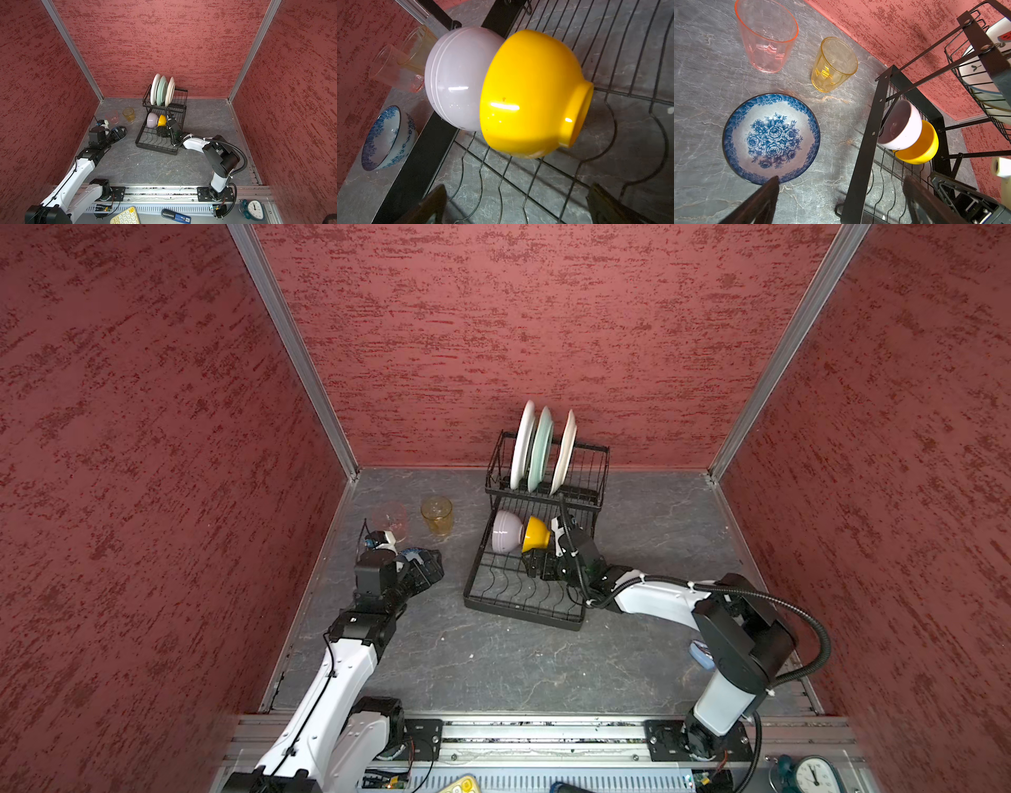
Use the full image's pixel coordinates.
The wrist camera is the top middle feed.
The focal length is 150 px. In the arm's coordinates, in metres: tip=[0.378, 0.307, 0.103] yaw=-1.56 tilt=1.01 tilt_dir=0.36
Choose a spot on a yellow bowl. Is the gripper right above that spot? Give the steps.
Yellow bowl: pixel (530, 98)
Spot straight below the gripper: (550, 190)
Gap right in the picture: about 0.024 m (measured in the arm's xy plane; from this camera angle, the point appears left of the landing spot)
Gap up in the picture: about 0.051 m
Picture right, in the arm's axes = (cos(yaw), sin(yaw)) = (cos(-1.56), sin(-1.56)) = (0.011, -1.000)
Picture up, in the arm's axes = (-sin(yaw), cos(yaw)) = (1.000, 0.011)
Move = gap right * picture right + gap up * picture up = 0.024 * (0.011, -1.000) + 0.051 * (1.000, 0.011) = (0.051, -0.023) m
Goal = tip + move = (0.378, 0.307) + (0.051, -0.023) = (0.429, 0.284) m
Length of the move = sqrt(0.051^2 + (-0.023)^2) = 0.056 m
Lined up (within 0.02 m)? 0.056 >= 0.02, so no
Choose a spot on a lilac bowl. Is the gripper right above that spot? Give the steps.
Lilac bowl: pixel (454, 82)
Spot straight below the gripper: (550, 190)
Gap right in the picture: about -0.043 m
Gap up in the picture: about 0.081 m
Picture right, in the arm's axes = (cos(yaw), sin(yaw)) = (cos(-1.56), sin(-1.56)) = (0.011, -1.000)
Picture up, in the arm's axes = (-sin(yaw), cos(yaw)) = (1.000, 0.011)
Move = gap right * picture right + gap up * picture up = -0.043 * (0.011, -1.000) + 0.081 * (1.000, 0.011) = (0.081, 0.044) m
Goal = tip + move = (0.378, 0.307) + (0.081, 0.044) = (0.459, 0.351) m
Length of the move = sqrt(0.081^2 + 0.044^2) = 0.092 m
Lined up (within 0.02 m)? 0.092 >= 0.02, so no
